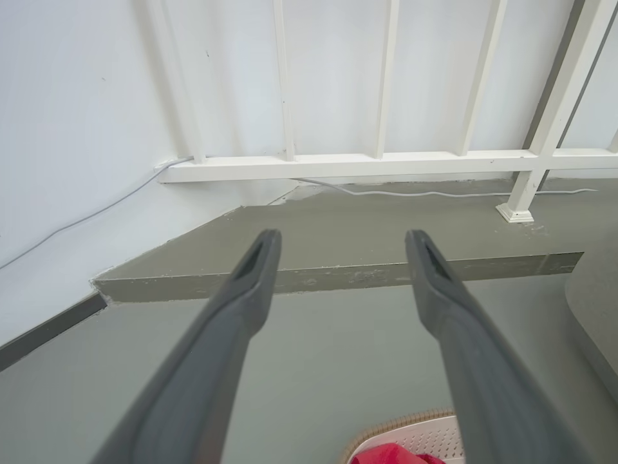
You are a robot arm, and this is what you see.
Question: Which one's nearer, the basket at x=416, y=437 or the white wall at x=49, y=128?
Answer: The basket is nearer the lens.

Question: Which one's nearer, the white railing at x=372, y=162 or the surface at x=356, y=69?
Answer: The white railing at x=372, y=162 is nearer the lens.

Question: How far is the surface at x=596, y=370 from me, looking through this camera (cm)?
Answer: The camera is 50.1 centimetres from the surface at x=596, y=370.

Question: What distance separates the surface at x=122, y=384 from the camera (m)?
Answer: 0.584 metres.

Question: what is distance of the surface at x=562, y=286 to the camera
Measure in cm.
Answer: 68.8 centimetres.

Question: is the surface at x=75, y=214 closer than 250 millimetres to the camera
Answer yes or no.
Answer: no

